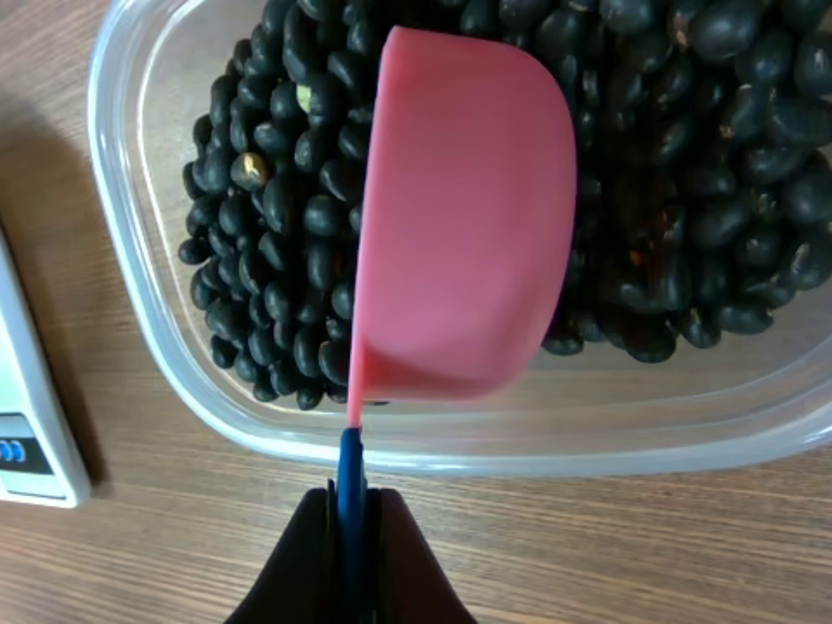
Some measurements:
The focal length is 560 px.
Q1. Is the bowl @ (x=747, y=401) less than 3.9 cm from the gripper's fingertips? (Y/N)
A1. N

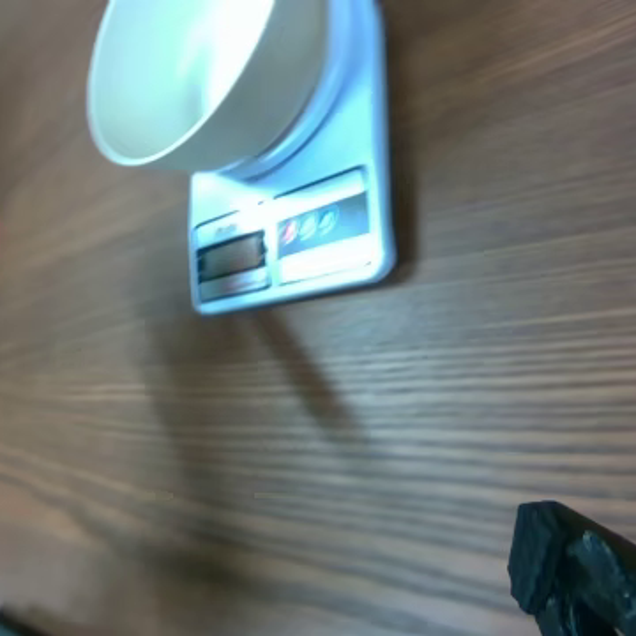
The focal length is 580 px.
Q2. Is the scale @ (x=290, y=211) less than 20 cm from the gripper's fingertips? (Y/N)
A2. N

